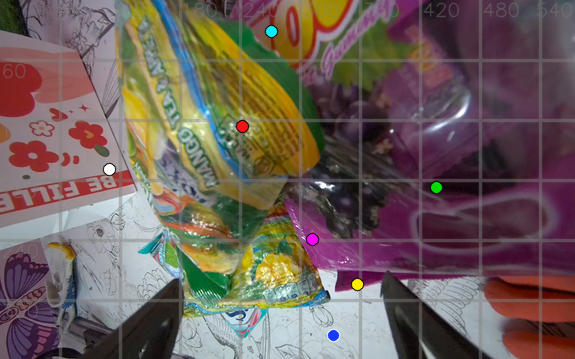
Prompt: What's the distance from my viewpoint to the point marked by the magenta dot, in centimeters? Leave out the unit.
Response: 13.3

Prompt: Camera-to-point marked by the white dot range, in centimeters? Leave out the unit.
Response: 26.6

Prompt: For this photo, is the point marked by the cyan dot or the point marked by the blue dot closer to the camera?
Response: point marked by the cyan dot

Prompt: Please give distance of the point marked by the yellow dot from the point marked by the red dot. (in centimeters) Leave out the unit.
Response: 13.4

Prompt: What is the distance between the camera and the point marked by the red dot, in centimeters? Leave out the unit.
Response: 6.1

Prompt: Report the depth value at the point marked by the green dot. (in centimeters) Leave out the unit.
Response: 6.8

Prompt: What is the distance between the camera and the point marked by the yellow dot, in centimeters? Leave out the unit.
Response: 14.2

